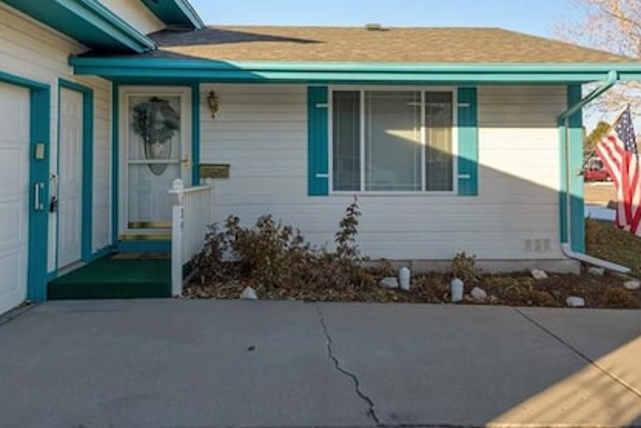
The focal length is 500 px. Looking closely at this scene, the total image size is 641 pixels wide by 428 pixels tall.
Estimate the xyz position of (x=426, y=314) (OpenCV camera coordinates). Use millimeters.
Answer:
(1091, 1028, 5255)

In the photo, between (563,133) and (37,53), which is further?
(563,133)

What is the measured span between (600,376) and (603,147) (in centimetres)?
398

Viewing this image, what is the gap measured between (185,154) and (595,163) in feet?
134

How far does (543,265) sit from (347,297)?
298 centimetres

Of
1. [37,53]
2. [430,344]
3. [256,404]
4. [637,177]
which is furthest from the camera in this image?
[637,177]

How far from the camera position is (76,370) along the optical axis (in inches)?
151

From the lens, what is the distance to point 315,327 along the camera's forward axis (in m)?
4.82

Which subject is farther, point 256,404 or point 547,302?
point 547,302

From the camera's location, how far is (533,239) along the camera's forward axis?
6.91 meters

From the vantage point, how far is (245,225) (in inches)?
272

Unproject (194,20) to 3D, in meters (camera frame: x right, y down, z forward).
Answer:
(-2.41, -3.73, 9.50)

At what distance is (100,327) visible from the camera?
478cm

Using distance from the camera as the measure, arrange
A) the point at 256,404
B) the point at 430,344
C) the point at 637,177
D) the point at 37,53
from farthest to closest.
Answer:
the point at 637,177 → the point at 37,53 → the point at 430,344 → the point at 256,404

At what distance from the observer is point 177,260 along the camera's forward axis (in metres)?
5.63

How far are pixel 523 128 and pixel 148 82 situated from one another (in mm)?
5148

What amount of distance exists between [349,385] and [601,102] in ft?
36.8

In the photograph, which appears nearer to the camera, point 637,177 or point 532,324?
point 532,324

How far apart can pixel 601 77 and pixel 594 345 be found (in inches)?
132

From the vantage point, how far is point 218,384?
11.8ft

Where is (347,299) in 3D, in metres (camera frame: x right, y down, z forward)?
(0.31, 0.95, 5.78)

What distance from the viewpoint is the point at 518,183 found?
6.87m

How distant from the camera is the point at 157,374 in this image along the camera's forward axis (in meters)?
3.75
